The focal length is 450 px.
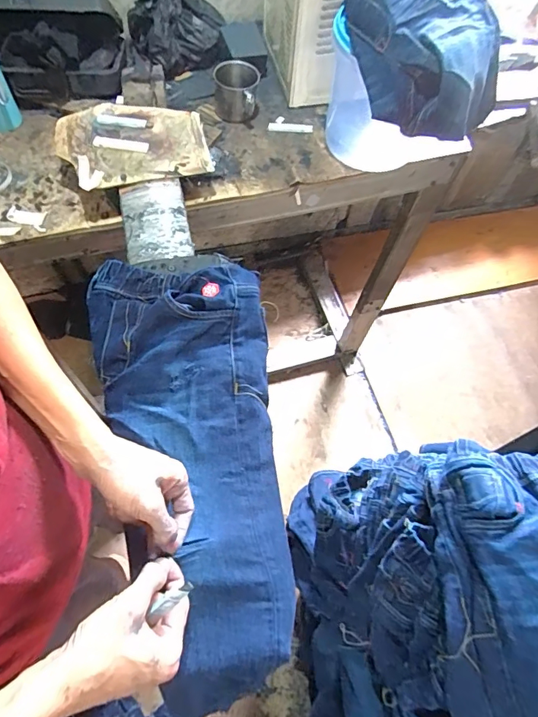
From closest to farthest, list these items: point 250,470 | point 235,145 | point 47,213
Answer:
point 250,470 < point 47,213 < point 235,145

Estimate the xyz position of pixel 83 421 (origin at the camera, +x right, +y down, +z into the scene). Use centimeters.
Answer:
(-16.6, 5.4, 38.6)

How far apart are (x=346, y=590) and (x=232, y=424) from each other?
51.2 centimetres

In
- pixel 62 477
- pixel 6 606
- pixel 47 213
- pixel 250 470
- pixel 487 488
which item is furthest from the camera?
pixel 47 213

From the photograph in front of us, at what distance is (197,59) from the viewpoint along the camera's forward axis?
850 millimetres

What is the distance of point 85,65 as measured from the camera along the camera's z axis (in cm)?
74.8

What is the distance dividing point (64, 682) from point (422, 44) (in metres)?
0.763

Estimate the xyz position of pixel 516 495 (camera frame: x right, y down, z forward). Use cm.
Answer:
(29.4, 16.2, 56.8)

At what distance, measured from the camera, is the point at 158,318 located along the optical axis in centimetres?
55.2

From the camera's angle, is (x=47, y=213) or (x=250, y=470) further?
(x=47, y=213)

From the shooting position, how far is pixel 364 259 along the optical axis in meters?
1.587

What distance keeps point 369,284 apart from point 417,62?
701 millimetres

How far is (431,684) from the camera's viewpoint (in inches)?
22.84

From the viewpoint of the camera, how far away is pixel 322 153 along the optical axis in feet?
2.637

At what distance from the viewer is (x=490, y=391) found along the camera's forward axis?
5.141 feet

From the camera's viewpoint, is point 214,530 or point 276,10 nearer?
point 214,530

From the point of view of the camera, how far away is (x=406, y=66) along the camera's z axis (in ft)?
1.895

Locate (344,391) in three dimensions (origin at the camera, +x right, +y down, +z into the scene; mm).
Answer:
(243, 104, 1526)

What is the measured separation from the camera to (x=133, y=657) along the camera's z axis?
346 mm

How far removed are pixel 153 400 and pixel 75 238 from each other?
14.71 inches

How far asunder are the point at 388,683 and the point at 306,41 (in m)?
1.021

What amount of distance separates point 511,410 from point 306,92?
1166mm

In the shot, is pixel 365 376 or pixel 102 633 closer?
pixel 102 633
